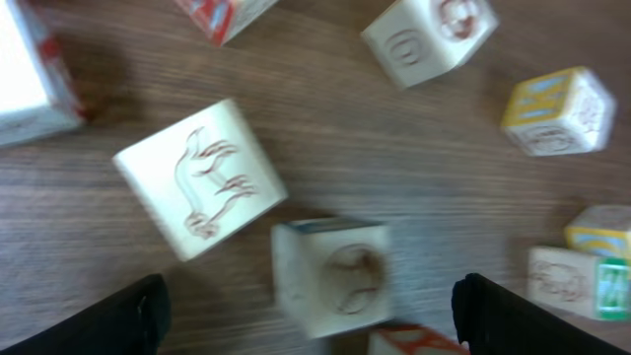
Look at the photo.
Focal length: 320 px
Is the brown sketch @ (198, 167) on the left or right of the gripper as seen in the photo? left
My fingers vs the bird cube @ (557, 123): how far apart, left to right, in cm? right: 11.5
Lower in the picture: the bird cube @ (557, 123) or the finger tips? the finger tips
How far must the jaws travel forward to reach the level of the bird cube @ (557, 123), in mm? 77
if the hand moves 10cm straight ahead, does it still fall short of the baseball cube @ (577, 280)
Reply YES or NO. NO
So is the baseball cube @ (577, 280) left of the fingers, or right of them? right
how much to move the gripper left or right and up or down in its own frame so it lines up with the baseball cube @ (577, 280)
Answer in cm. right: 13.1, then down: 4.3
